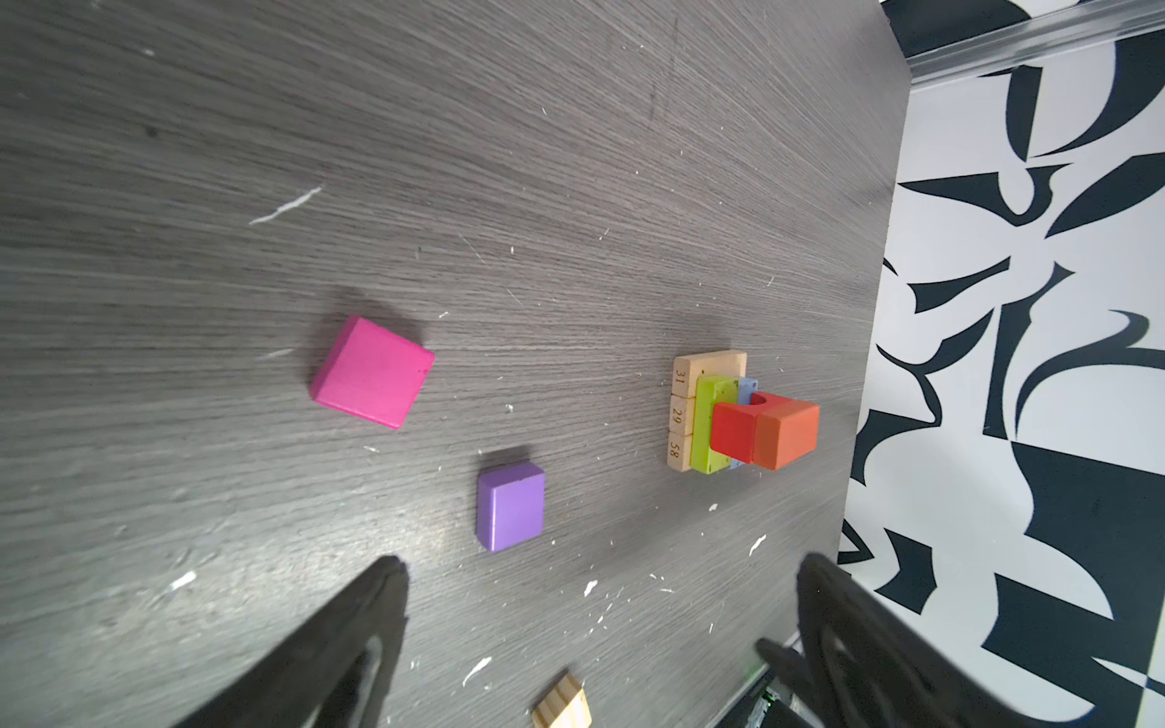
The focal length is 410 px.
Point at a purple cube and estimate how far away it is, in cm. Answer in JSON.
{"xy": [510, 505], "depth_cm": 18.7}
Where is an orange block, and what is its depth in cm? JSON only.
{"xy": [787, 434], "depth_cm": 24.1}
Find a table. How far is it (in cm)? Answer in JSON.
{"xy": [567, 157], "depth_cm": 20.3}
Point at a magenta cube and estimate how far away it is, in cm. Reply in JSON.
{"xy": [372, 372], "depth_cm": 14.2}
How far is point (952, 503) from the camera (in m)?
0.570
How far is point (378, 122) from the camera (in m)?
0.147
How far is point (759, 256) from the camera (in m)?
0.343
